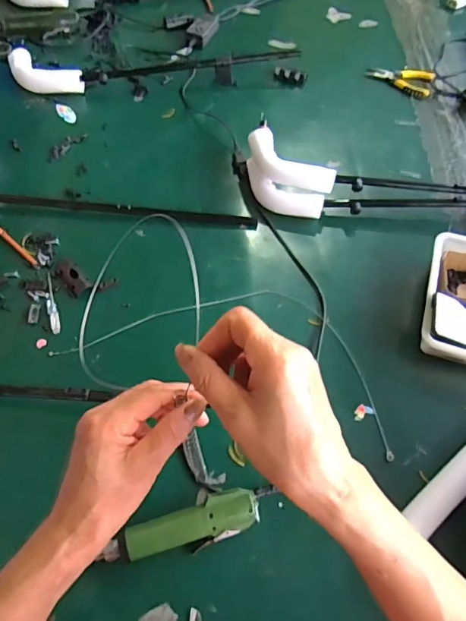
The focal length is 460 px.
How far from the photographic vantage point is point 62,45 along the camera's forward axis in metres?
1.178

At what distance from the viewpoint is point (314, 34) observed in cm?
125.0

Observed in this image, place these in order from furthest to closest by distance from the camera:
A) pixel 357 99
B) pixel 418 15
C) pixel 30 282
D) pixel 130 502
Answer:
pixel 418 15 > pixel 357 99 > pixel 30 282 > pixel 130 502

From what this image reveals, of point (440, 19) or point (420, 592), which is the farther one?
point (440, 19)

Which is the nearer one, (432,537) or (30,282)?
(432,537)

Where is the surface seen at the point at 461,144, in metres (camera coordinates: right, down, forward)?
(0.516, -0.375, 1.051)

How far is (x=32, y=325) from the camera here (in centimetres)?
78.2

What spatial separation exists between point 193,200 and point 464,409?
24.43 inches

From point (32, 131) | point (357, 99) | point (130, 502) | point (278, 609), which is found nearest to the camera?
point (130, 502)

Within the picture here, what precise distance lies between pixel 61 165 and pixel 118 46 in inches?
17.06

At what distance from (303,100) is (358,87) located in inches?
5.87

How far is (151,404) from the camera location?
0.320 meters

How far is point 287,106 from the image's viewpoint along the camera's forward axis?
1.114 meters

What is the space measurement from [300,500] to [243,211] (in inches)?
28.78

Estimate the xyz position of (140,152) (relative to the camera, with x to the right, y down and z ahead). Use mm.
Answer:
(-201, -343, 1012)

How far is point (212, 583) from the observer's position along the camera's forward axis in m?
0.613

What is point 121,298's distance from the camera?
2.703 ft

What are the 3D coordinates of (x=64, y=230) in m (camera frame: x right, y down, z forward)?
(-0.322, -0.153, 0.888)

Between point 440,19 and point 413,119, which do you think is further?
point 440,19

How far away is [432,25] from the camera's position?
1315 mm

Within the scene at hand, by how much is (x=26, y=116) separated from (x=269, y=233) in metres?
0.614

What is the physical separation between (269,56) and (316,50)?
16.8cm

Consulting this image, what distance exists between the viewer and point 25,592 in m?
0.284
